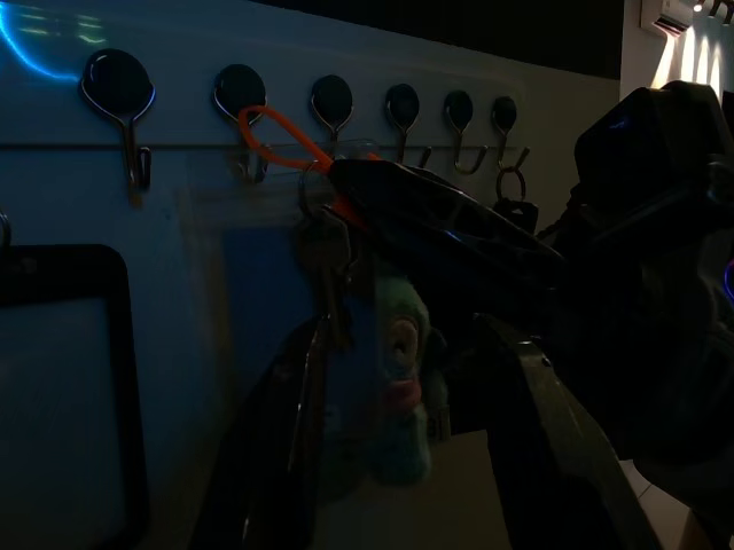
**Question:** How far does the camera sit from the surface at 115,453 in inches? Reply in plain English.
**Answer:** Close to 6.4 inches.

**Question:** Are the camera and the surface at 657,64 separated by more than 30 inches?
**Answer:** No

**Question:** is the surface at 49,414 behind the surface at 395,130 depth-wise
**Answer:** No

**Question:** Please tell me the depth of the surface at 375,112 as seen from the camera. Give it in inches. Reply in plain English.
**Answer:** It's about 8.7 inches away.

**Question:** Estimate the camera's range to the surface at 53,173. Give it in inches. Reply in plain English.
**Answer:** The camera is 5.6 inches from the surface at 53,173.

